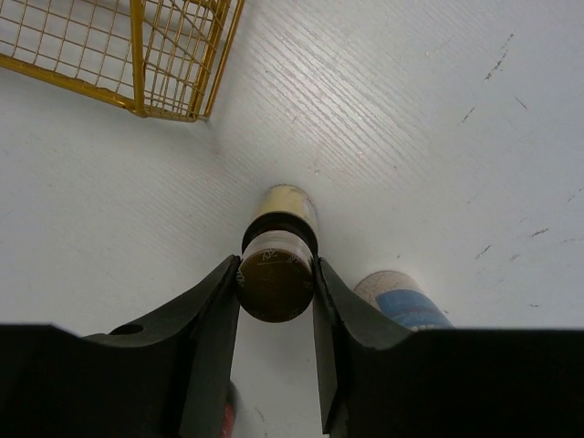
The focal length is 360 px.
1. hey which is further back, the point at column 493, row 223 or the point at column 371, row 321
point at column 493, row 223
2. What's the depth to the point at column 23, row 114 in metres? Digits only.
0.261
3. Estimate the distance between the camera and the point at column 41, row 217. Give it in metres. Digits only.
0.278
